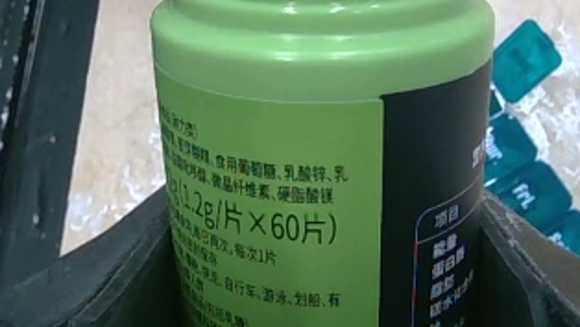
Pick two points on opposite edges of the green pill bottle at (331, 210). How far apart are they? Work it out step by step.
Actual span ≈ 4.4 cm
Endpoints: (170, 210), (479, 210)
Apparent span = 479 - 170 = 309 px
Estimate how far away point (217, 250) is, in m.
0.096
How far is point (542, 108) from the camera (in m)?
0.394
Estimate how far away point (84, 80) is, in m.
0.413
